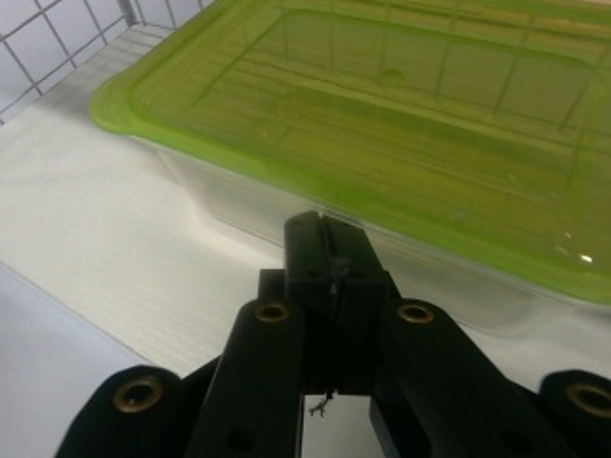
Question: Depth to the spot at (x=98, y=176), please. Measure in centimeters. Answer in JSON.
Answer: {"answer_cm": 17.5}

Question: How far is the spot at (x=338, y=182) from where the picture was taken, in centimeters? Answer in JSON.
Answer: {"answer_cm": 9.3}

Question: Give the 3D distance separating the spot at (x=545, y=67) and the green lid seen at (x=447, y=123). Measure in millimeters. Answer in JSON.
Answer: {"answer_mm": 39}

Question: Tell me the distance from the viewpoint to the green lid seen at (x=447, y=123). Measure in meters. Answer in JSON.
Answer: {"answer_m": 0.180}

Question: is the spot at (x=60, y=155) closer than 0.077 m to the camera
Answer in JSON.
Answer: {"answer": false}

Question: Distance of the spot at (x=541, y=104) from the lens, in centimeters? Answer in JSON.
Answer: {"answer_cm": 17.1}

